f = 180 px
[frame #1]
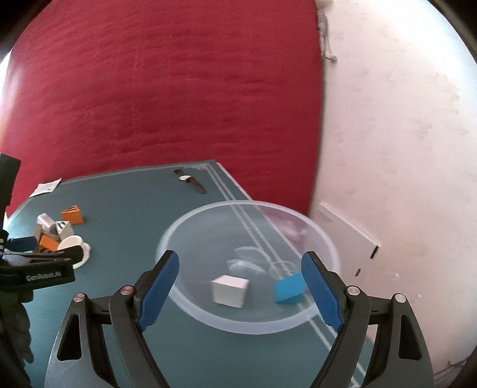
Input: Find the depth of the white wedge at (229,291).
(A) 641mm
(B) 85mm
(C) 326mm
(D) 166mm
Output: D
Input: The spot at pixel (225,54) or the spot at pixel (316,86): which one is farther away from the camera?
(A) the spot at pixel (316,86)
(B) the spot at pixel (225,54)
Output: A
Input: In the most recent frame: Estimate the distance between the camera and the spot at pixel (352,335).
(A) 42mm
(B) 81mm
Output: A
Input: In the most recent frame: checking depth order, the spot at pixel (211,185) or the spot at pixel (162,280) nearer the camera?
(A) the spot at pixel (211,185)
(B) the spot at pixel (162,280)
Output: B
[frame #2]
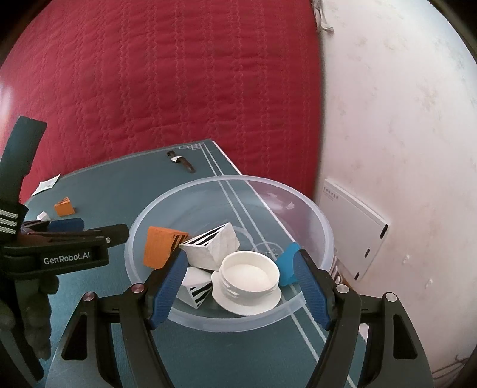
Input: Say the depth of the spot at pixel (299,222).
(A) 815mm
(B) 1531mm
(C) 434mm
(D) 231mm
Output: D
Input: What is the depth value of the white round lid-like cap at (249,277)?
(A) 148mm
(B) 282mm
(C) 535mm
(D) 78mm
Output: A
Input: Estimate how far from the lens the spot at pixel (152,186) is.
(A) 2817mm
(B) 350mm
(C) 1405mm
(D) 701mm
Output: B
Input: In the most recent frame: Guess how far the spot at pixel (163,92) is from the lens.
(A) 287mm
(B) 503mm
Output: B
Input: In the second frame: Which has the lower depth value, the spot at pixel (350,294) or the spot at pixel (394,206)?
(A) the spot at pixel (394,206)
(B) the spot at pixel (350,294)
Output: B
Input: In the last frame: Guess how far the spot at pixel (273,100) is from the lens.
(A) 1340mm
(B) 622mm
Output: B
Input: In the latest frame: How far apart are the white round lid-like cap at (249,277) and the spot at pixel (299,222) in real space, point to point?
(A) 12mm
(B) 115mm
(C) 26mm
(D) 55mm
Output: B
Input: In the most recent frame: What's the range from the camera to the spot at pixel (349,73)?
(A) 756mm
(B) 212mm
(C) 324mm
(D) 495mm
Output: D
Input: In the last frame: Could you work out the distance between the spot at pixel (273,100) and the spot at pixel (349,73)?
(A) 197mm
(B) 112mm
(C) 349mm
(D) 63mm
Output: C
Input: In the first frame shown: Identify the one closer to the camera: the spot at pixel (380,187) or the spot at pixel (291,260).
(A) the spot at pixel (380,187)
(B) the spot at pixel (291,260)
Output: B
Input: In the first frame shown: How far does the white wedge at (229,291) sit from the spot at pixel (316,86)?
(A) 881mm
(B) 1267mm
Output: A
